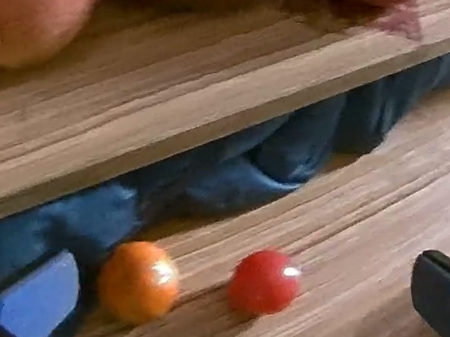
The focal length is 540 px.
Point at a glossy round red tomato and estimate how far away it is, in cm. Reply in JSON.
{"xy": [265, 284], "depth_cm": 18.6}
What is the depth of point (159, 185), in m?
0.184
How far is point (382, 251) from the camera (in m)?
0.217
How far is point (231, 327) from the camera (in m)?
0.191
